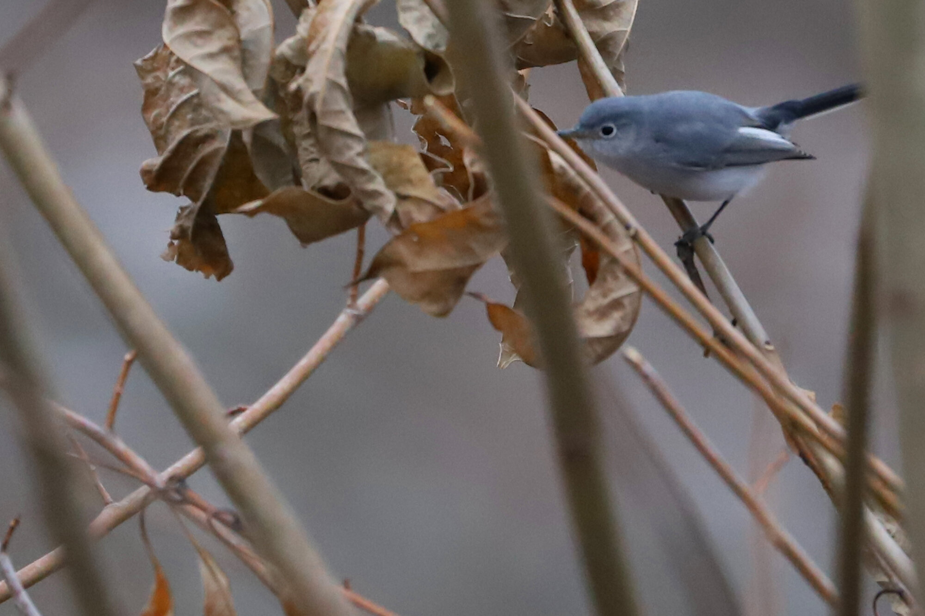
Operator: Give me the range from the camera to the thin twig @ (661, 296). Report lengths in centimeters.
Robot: 42.9 cm
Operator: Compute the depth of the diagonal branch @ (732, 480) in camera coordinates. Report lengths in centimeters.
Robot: 41.6 cm
